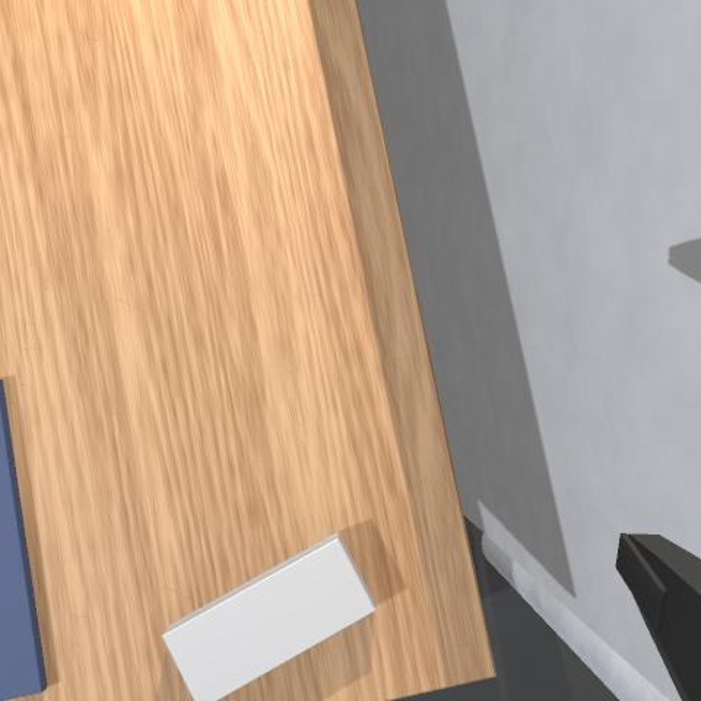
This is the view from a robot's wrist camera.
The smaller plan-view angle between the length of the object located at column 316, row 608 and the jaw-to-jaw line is 29 degrees.
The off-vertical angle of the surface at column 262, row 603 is 90 degrees.
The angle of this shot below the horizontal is 85 degrees.
